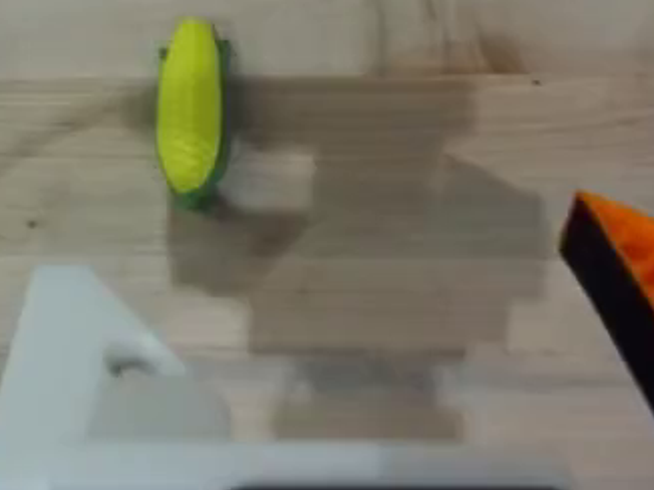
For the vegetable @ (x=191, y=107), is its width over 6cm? no
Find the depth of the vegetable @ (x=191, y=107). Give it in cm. Approximately 35.0cm.
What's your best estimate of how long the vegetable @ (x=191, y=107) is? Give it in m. Probably 0.095m.
